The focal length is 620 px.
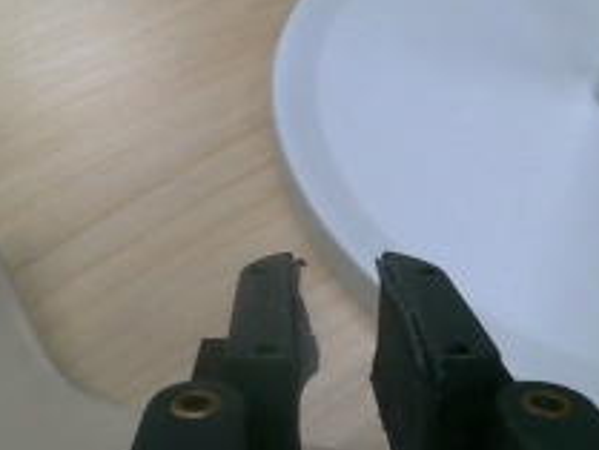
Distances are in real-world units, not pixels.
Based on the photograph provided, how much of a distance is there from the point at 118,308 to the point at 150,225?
25 mm

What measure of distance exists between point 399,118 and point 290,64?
3.7 cm

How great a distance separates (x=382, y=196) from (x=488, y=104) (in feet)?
0.156

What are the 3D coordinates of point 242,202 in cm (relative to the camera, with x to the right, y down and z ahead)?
(-1.6, -0.6, 16.9)

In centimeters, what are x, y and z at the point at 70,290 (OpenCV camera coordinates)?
(-5.7, 1.6, 15.0)

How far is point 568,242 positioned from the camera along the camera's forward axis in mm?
154

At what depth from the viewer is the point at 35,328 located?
14.4 centimetres

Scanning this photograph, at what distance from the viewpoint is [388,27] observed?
0.200 meters

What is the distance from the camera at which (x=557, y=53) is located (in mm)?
196

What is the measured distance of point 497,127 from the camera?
0.176m

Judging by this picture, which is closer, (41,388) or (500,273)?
(41,388)

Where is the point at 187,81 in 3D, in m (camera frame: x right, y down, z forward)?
(-0.035, -0.044, 0.195)

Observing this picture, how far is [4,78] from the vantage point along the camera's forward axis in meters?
0.193

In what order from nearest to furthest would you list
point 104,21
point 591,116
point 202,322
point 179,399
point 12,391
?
point 179,399, point 12,391, point 202,322, point 591,116, point 104,21

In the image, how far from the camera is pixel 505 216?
0.518 ft

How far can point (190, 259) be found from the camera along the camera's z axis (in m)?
0.157

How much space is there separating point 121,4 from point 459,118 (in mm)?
123

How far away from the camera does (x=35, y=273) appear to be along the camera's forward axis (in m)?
0.153

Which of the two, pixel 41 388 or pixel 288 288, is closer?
pixel 288 288

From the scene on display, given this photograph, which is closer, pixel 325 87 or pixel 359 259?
pixel 359 259

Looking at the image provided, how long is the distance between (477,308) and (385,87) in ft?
0.243

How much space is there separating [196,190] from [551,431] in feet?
0.404

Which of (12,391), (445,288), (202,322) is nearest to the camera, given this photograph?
(445,288)
